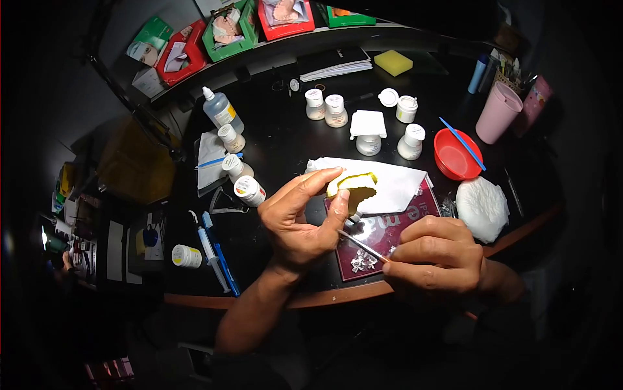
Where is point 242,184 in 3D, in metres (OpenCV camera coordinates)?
(-0.123, -0.031, 0.336)

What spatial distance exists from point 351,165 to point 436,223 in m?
0.233

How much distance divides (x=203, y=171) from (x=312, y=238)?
0.364 meters

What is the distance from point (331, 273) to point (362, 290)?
0.191 feet

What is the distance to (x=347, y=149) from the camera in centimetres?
43.9

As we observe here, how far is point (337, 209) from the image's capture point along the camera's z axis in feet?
0.650

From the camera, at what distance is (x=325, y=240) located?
0.650 ft

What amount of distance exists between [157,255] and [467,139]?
1.040m

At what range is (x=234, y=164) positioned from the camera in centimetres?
34.8

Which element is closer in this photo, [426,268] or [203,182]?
[426,268]

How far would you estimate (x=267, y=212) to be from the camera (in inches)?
7.54

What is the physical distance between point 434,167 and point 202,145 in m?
0.555

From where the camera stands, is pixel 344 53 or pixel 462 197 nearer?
pixel 462 197

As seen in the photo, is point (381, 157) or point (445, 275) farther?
point (381, 157)

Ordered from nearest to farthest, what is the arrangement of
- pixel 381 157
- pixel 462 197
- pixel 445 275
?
pixel 445 275
pixel 462 197
pixel 381 157

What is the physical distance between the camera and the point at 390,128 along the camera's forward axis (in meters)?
0.400

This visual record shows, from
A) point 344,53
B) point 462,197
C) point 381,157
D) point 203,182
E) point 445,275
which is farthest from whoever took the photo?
point 344,53

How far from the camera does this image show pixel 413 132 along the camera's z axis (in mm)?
307

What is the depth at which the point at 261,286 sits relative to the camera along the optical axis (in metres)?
0.233

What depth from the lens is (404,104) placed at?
0.357m

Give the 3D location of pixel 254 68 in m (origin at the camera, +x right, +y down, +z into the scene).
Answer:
(-0.195, -0.454, 0.546)

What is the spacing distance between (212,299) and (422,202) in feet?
1.343

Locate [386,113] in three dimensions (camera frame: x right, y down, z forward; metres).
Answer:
(0.173, -0.203, 0.405)
